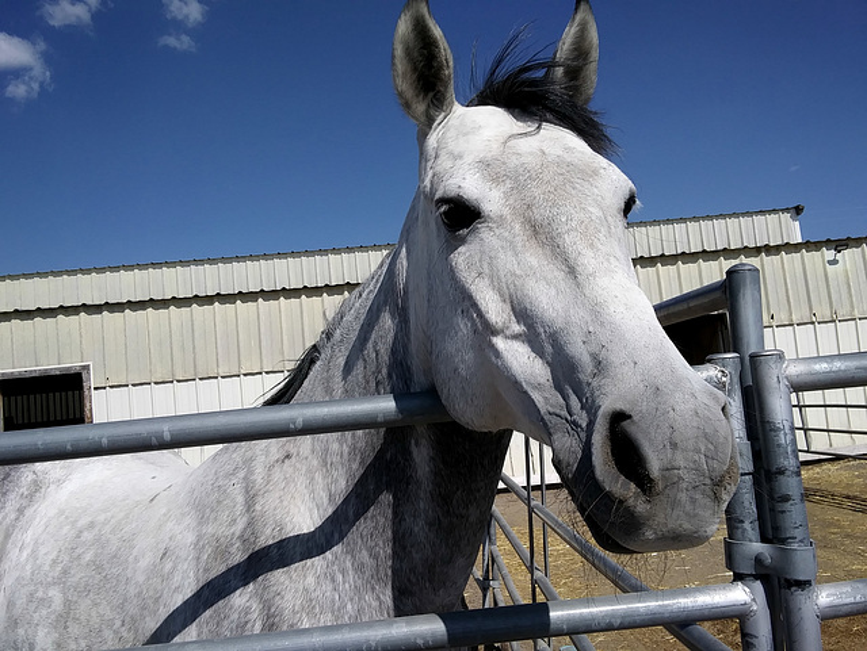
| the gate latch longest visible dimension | 105 millimeters. |
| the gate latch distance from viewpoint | 808 millimeters. |
